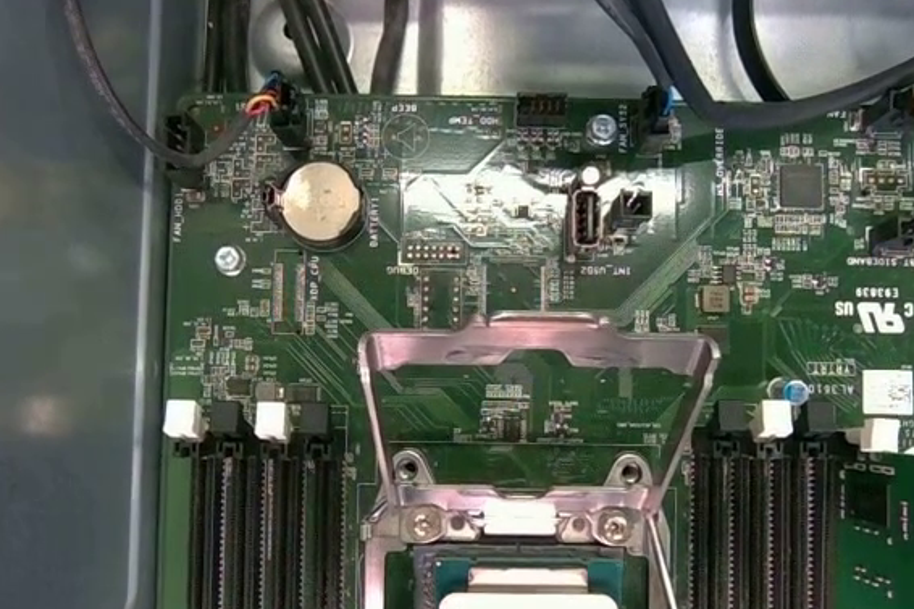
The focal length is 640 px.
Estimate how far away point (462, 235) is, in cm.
16.4
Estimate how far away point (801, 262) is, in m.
0.16
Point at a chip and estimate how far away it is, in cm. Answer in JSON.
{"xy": [801, 183], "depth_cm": 16.4}
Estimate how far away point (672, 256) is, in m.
0.16
